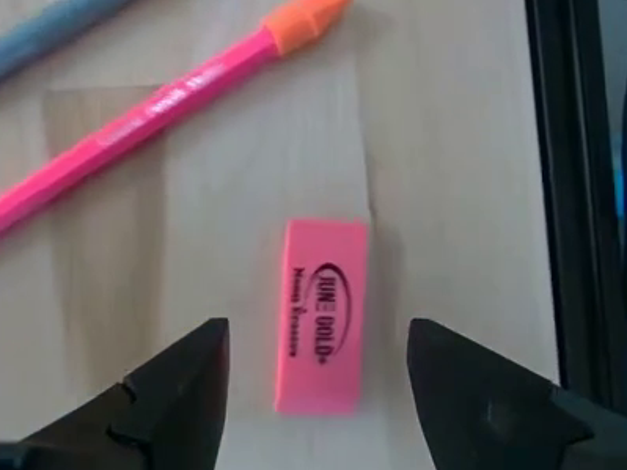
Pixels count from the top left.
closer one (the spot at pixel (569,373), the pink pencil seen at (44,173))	pink pencil seen at (44,173)
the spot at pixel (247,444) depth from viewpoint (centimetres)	13.0
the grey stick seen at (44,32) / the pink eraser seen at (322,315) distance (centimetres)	10.0
